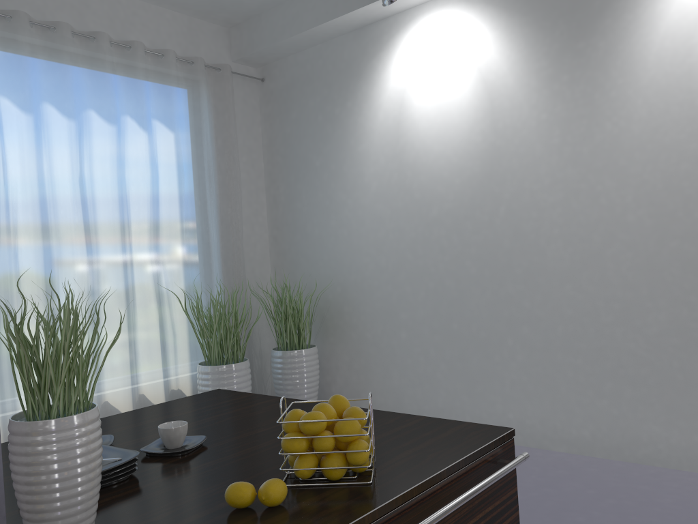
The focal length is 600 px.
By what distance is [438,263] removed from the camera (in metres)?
4.49

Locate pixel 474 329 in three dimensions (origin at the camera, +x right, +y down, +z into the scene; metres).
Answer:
(0.90, 0.48, 4.32)

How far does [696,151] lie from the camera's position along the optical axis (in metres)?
3.37

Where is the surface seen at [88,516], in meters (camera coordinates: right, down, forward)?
(-0.45, 0.44, 1.05)

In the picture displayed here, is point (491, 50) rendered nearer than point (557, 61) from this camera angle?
No

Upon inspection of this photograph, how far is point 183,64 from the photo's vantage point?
5003 mm

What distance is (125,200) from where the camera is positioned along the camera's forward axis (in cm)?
453

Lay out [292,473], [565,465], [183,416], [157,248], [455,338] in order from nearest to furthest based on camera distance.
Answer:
[292,473] < [183,416] < [565,465] < [455,338] < [157,248]

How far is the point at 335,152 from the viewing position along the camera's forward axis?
5092 mm

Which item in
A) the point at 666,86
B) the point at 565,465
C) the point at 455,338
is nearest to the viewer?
the point at 666,86

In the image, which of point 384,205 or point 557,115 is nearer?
point 557,115

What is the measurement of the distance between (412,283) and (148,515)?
11.7ft

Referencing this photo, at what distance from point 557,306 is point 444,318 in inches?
33.6

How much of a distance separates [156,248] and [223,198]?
2.66 ft

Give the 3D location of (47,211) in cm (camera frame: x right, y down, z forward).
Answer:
(-204, -34, 409)

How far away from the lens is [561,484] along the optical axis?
3411 mm

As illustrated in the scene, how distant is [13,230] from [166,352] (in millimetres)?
1427

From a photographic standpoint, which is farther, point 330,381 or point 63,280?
point 330,381

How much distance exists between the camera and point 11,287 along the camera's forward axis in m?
3.88

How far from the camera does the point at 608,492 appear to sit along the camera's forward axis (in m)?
3.25

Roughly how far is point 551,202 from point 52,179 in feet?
11.0

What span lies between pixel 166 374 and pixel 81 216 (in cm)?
135

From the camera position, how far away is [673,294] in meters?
3.48
